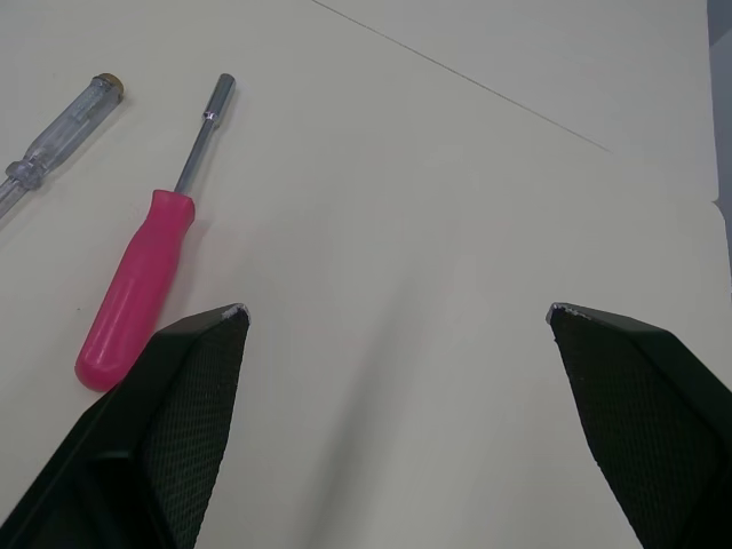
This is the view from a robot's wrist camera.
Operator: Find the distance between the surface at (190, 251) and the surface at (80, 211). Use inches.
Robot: about 1.9 inches
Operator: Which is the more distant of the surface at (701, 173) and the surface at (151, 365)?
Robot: the surface at (701, 173)
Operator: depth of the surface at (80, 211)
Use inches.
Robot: about 7.4 inches
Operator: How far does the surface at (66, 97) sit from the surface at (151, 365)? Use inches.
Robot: about 8.1 inches
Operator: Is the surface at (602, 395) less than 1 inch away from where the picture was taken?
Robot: no
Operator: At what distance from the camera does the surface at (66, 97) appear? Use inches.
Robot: about 8.2 inches
